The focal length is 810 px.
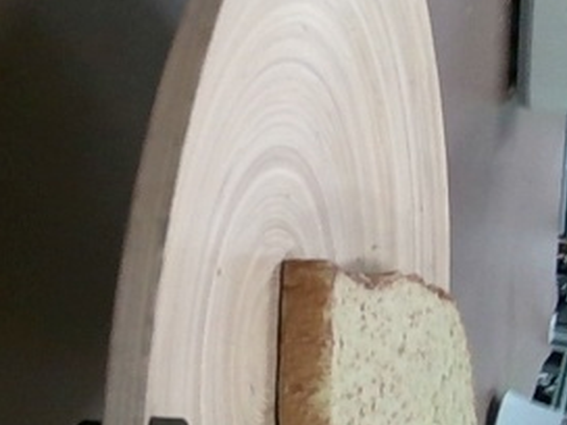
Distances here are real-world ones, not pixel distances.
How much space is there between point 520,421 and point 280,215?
0.972 metres

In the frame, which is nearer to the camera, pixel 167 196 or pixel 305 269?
pixel 167 196

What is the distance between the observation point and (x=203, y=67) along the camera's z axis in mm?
152

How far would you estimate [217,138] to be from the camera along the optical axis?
216 millimetres

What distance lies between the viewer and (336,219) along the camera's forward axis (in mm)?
310

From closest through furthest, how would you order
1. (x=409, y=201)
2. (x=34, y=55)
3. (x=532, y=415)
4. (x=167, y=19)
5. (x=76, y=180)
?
(x=34, y=55), (x=76, y=180), (x=167, y=19), (x=409, y=201), (x=532, y=415)

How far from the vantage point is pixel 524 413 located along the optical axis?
1155 mm

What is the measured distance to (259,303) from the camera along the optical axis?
0.259m

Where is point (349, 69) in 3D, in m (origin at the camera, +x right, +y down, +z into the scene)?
(0.023, -0.051, 0.292)

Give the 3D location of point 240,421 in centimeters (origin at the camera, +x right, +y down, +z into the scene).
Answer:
(-1.3, 6.2, 24.2)

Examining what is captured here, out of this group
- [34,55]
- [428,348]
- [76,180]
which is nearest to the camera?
[34,55]

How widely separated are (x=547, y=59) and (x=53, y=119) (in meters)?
0.815

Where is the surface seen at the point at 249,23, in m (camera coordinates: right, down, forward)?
(-0.010, -0.051, 0.218)

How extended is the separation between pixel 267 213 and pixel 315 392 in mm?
60

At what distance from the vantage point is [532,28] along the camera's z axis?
3.125ft

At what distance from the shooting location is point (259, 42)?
228mm

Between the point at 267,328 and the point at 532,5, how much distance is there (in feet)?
2.577

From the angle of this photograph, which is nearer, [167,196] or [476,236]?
[167,196]

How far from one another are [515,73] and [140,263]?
96.0 cm

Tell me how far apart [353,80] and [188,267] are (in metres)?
0.123

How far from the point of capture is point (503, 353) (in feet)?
3.838

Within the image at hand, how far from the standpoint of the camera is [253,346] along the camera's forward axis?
0.253 metres
